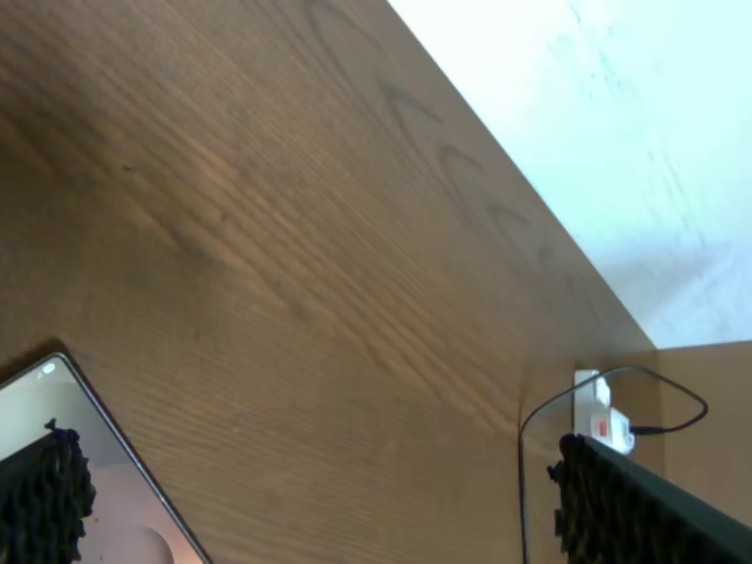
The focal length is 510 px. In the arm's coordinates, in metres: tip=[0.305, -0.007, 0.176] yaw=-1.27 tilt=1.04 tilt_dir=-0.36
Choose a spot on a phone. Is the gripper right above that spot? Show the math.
Phone: at (138, 533)
Where the gripper would land: (20, 445)
Error right in the picture: about 0.057 m
Error up in the picture: about -0.041 m
Picture right, in the arm's axes = (cos(yaw), sin(yaw)) = (cos(-1.27), sin(-1.27)) = (0.296, -0.955)
Picture up, in the arm's axes = (-sin(yaw), cos(yaw)) = (0.955, 0.296)
Move = error right * picture right + error up * picture up = 0.057 * (0.296, -0.955) + (-0.041) * (0.955, 0.296) = (-0.022, -0.067) m
New position = tip + move = (0.305, -0.007) + (-0.022, -0.067) = (0.283, -0.074) m
Length of the move = sqrt((-0.022)^2 + (-0.067)^2) = 0.071 m
Lined up (within 0.02 m)? 0.071 >= 0.02, so no
